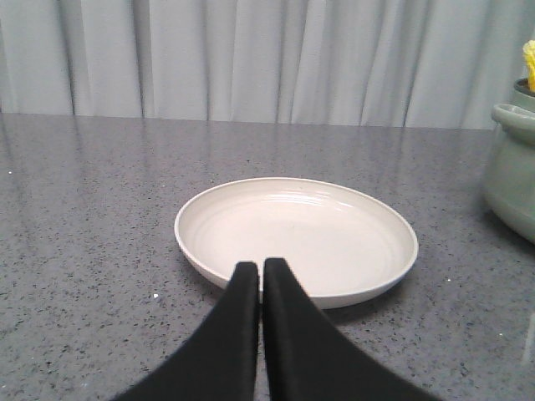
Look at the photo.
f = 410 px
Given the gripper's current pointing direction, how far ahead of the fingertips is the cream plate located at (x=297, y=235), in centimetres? About 23.2cm along the axis.
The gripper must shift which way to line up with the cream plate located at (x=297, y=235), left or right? The answer is right.
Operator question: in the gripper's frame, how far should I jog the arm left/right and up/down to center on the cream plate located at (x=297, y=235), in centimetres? Go 3.9cm to the right and 11.1cm down.
